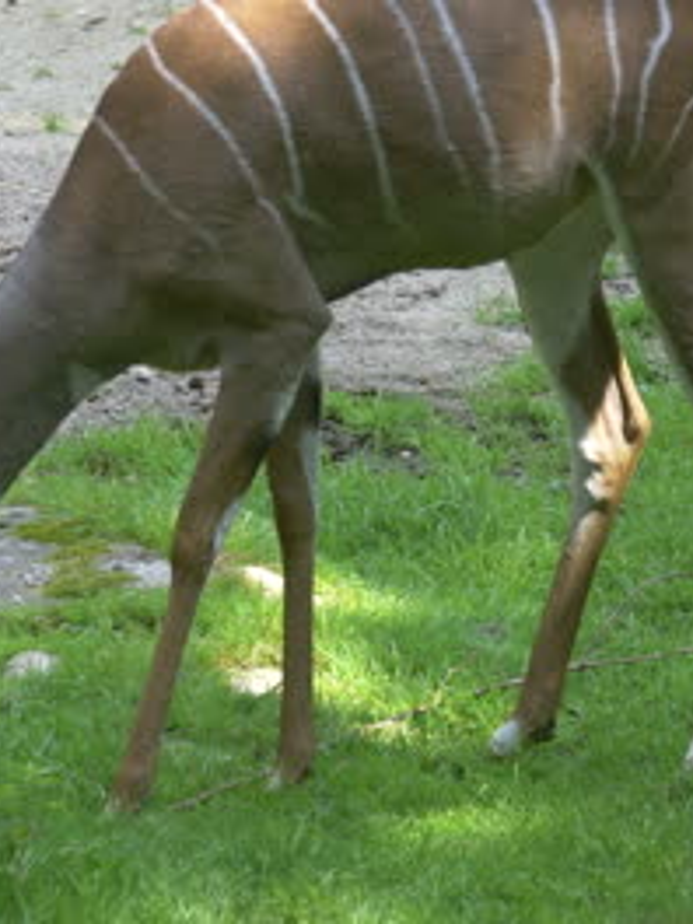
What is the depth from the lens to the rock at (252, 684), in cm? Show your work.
Edge pixels: (228, 681), (282, 681)
True size across the view ≈ 14.4 cm
Size in the image = 282 - 228 = 54 px
Focal length ≈ 4400 px
Distance = focal length · true size / size in the image = 4400 · 14.4 / 54 = 1173.3 cm
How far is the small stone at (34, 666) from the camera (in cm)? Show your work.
Edge pixels: (5, 666), (58, 661)
True size across the view ≈ 14.3 cm
Size in the image = √((58 - 5)² + (666 - 661)²) = 53 px
Distance = focal length · true size / size in the image = 4400 · 14.3 / 53 = 1187.2 cm
